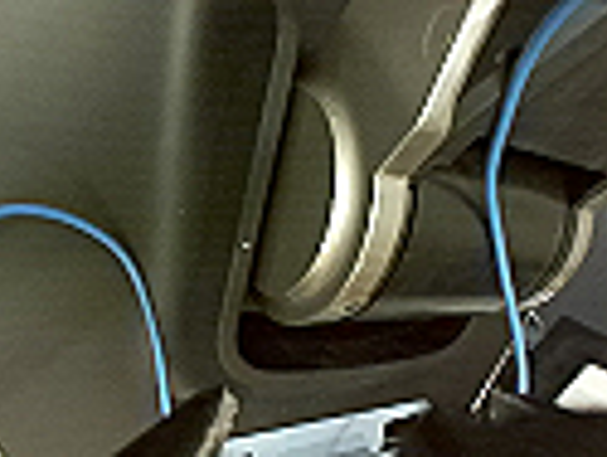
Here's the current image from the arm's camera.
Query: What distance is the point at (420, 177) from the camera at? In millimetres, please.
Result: About 170 mm.
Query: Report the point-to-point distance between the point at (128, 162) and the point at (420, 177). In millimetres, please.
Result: About 130 mm.
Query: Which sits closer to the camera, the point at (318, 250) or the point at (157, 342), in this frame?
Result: The point at (318, 250).
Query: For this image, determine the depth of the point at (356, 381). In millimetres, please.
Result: About 272 mm.
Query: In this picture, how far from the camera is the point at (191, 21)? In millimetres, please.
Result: About 201 mm.
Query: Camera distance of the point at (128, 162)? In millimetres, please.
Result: About 199 mm.
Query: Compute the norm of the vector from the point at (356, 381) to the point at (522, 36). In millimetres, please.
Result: About 207 mm.
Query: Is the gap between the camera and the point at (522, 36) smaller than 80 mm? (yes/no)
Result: No.
